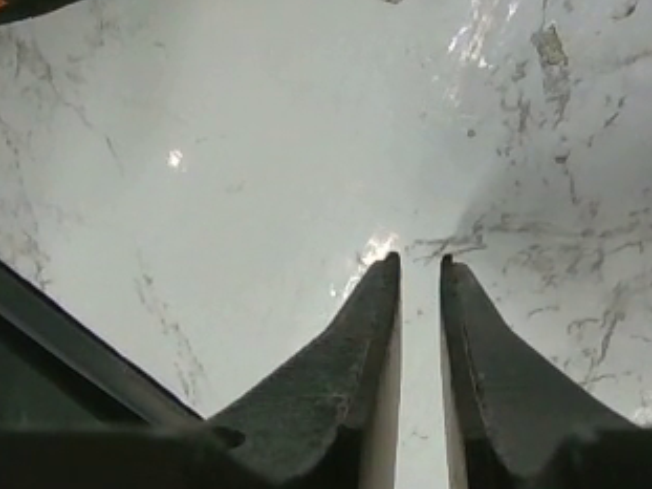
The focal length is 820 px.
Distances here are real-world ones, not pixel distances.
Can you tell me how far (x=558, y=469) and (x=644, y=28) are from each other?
105 mm

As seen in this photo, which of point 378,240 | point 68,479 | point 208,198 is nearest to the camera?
point 68,479

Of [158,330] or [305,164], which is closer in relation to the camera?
[305,164]

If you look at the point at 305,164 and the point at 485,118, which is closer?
the point at 485,118

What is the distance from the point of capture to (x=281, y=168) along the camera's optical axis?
0.595ft

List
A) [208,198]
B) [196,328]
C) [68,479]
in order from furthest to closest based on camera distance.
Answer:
[196,328], [208,198], [68,479]

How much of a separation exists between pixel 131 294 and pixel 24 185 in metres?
0.04

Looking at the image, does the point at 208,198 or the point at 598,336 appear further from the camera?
the point at 208,198

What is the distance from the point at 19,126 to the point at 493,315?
6.09 inches

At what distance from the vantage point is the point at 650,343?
0.15 meters

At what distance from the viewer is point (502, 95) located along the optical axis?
0.476ft

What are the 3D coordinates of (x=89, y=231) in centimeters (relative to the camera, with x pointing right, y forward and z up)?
(-6.2, 22.7, 0.4)

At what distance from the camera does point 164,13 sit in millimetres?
179

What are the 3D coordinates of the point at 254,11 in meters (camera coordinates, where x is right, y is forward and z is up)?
(-0.014, 0.166, 0.047)

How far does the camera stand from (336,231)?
0.18m

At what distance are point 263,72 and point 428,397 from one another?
0.268 ft

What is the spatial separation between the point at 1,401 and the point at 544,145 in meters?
0.21

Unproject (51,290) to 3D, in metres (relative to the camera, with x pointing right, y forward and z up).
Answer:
(-0.078, 0.249, -0.013)

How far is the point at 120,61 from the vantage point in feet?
0.63

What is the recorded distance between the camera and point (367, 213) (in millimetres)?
174

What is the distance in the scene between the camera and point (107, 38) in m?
0.19

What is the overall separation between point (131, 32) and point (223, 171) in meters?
0.04

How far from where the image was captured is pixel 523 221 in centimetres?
15.5
